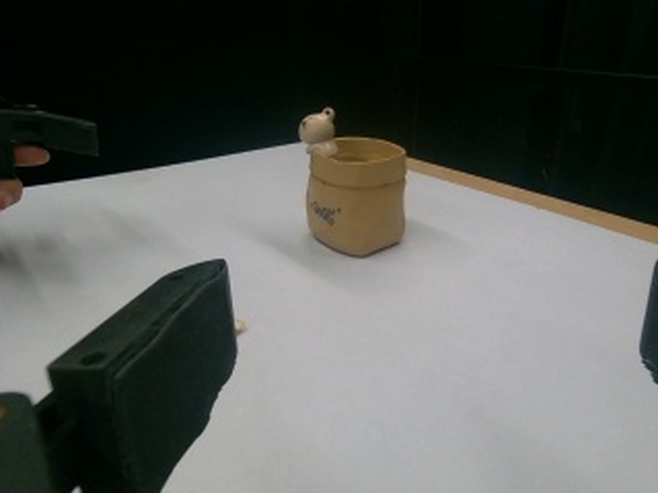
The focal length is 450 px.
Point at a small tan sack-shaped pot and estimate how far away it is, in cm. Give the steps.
Position in the image: (356, 216)
Edge pixels: (307, 195), (401, 198)
Apparent span = sqrt((401 - 307)^2 + (198 - 195)^2) = 94 px
True span ≈ 7.6 cm
Depth = focal length * true span / apparent span = 450 * 7.6 / 94 = 36.4 cm
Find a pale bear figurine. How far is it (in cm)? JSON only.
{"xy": [315, 126], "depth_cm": 33.5}
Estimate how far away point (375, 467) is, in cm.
18.2
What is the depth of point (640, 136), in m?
1.82
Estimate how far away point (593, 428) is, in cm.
20.2
